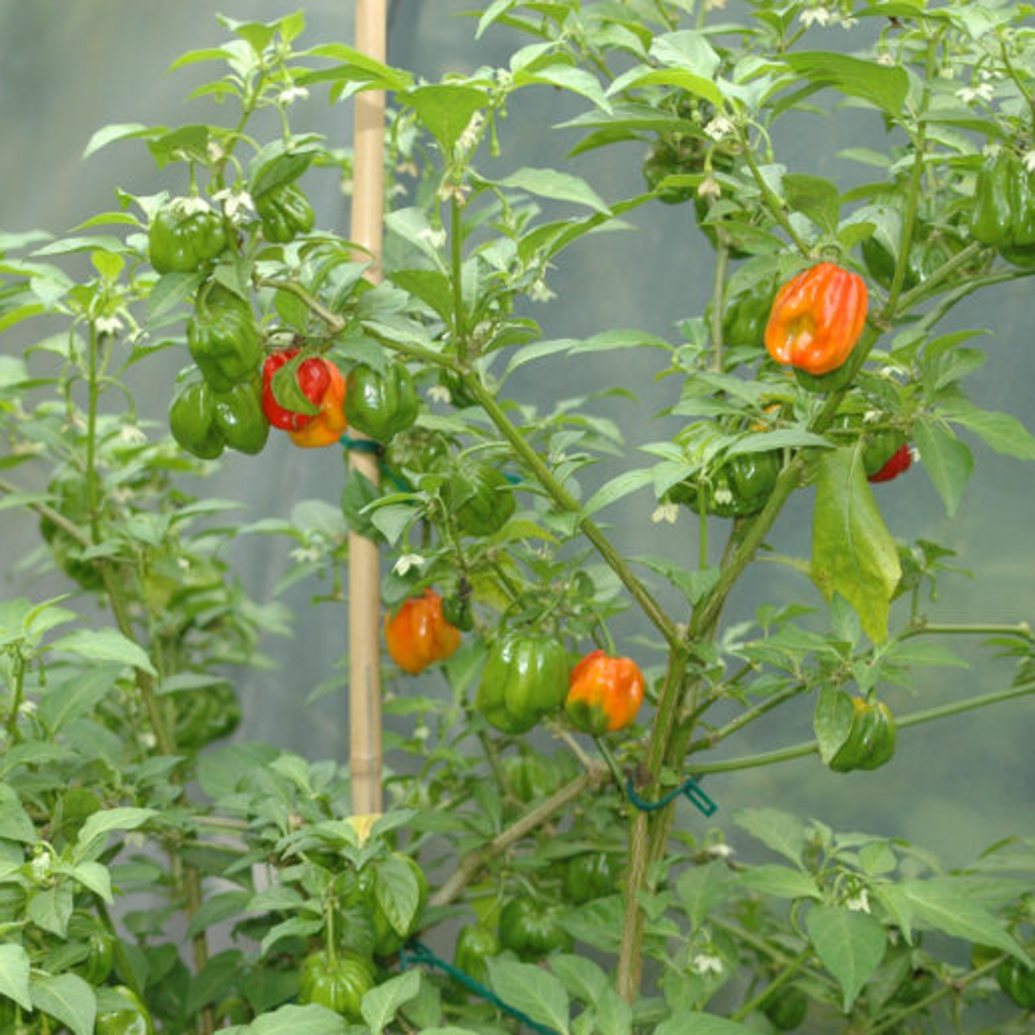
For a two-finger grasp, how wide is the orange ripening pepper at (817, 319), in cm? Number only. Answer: 4.7
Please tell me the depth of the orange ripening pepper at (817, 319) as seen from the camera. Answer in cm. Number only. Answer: 89.1
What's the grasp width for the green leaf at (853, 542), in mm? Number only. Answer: 35
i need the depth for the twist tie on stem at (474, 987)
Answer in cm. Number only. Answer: 108.6
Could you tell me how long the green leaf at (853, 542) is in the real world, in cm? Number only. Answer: 8.5
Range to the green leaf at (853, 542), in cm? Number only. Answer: 91.7
